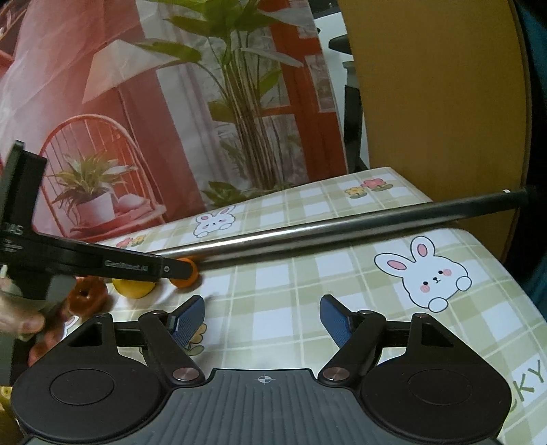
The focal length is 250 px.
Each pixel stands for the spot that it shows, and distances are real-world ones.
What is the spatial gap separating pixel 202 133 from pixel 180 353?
599 millimetres

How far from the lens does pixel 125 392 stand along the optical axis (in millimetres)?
45

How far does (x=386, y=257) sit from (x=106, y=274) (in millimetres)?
270

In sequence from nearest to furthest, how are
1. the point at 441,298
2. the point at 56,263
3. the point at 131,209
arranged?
the point at 56,263 → the point at 441,298 → the point at 131,209

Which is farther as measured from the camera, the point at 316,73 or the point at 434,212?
the point at 316,73

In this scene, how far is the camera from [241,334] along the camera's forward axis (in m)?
0.22

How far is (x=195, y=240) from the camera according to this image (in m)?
0.38

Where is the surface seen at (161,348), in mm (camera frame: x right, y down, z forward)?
(-31, 33, 68)

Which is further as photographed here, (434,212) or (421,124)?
(421,124)

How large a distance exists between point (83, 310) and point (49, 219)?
65.7cm

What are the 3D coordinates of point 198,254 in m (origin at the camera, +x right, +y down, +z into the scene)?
(-0.081, 0.018, 0.303)

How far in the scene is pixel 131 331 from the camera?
0.269 feet

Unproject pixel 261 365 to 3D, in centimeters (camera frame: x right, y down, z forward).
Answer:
(-0.3, 9.9, 18.5)

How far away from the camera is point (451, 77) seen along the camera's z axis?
244mm

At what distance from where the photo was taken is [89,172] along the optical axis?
589mm

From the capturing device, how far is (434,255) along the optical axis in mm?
223

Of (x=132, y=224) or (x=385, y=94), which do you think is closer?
(x=385, y=94)

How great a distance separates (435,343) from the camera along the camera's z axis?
6.8cm

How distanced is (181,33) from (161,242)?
0.48m

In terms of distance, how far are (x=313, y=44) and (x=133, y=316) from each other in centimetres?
64.2

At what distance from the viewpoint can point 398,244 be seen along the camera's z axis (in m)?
0.25

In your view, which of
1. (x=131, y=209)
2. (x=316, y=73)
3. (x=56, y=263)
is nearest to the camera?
(x=56, y=263)

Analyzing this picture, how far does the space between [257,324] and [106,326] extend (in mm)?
162
